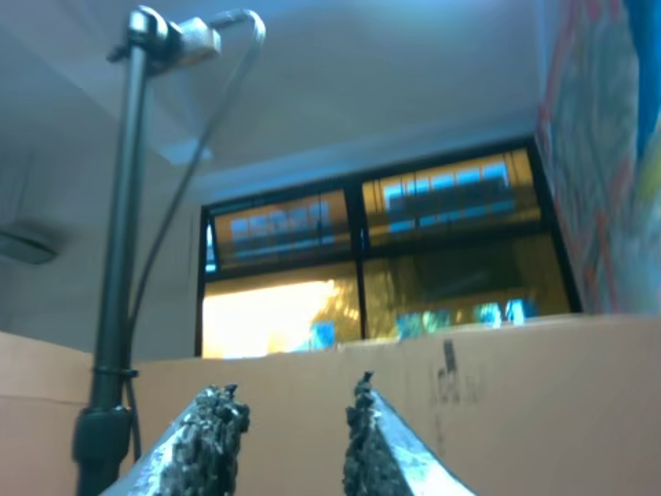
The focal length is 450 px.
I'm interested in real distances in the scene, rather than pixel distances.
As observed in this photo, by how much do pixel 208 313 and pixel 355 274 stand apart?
1254mm

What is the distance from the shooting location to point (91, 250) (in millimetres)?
3955

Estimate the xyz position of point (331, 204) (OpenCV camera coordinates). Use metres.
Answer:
(0.001, -0.344, 3.553)

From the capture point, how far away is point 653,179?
1401 mm

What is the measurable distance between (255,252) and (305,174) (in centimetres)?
75.6

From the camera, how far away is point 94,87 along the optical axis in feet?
8.608

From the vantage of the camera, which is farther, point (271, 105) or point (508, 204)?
point (508, 204)

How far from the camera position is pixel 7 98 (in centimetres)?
287.6

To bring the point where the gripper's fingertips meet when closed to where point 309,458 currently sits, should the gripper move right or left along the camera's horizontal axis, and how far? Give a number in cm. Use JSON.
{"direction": "left", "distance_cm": 4.1}

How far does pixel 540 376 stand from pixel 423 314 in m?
2.189

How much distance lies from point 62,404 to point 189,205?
285.0 centimetres

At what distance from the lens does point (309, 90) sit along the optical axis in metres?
2.803

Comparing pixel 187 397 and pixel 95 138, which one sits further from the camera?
pixel 95 138

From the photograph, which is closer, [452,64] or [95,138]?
[452,64]

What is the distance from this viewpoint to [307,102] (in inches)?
113.95

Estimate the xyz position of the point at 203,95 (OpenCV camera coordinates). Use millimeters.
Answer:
(-830, -991, 2846)

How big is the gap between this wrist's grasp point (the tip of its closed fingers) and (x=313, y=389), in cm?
100.6

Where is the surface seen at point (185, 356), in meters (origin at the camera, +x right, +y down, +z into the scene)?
(-1.111, 0.826, 3.344)

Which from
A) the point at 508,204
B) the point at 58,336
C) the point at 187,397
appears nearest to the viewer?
the point at 187,397

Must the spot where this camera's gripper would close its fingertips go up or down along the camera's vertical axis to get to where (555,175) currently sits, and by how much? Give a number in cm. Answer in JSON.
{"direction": "up", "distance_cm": 45.0}

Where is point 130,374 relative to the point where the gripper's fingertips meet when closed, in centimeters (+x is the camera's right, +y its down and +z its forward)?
(-11.5, 4.2, 16.9)

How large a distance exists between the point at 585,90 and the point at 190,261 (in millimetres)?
2879

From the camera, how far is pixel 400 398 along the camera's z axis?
0.988 m

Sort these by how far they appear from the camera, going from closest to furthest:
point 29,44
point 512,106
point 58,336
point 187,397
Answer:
point 187,397 → point 29,44 → point 512,106 → point 58,336

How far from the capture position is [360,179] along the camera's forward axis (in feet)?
11.618

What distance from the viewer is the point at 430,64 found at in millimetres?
2612

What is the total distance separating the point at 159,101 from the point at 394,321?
215.7 cm
